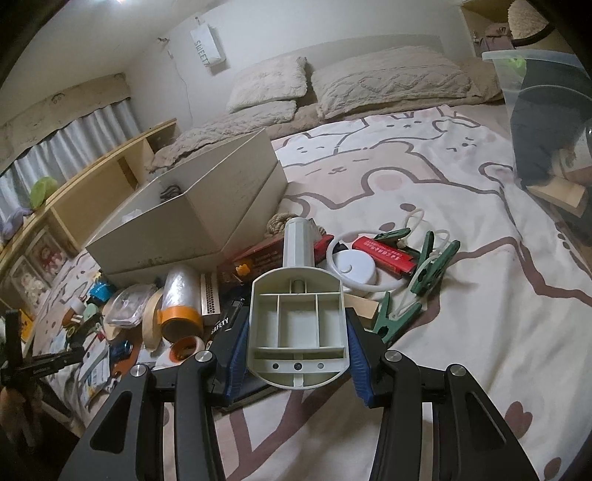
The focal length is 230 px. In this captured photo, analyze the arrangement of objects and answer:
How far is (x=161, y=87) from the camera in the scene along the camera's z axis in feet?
3.328

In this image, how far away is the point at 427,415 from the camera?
94 millimetres

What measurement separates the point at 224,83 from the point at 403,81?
3.287 ft

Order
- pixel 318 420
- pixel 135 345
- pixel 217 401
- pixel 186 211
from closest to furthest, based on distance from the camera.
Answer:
1. pixel 217 401
2. pixel 318 420
3. pixel 186 211
4. pixel 135 345

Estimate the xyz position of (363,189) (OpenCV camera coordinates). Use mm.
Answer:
(96, -97, 320)

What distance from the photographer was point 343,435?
0.102 metres

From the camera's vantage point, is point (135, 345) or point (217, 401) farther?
point (135, 345)

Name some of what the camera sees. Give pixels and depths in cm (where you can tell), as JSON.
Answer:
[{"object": "round handle", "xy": [298, 318], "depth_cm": 10.9}, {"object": "white round charger", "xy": [352, 266], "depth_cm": 19.5}, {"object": "clear plastic bin", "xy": [548, 111]}, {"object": "red lighter", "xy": [385, 255], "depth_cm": 19.0}]

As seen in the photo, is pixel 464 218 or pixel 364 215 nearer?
pixel 464 218

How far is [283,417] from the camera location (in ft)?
0.401

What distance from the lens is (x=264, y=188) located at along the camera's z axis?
32.9 cm

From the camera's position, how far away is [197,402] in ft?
0.170

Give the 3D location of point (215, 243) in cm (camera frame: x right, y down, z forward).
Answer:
(-8.1, -1.1, 21.5)

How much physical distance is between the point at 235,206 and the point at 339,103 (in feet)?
2.376

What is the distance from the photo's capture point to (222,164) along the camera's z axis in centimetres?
23.1

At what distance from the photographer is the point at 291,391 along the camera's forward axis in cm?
13.6

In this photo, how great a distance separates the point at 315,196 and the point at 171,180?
0.352 meters

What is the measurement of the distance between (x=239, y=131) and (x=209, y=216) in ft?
2.687
